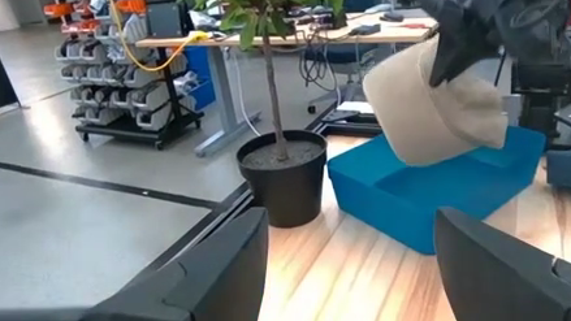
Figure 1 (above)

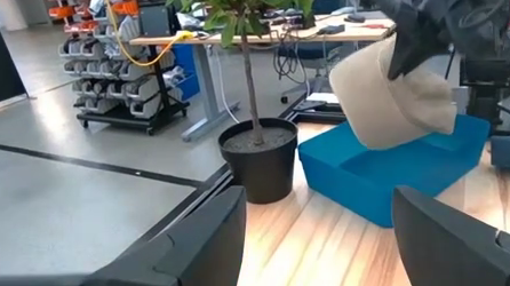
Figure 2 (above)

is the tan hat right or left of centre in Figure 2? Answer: right
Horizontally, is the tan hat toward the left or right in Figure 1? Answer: right
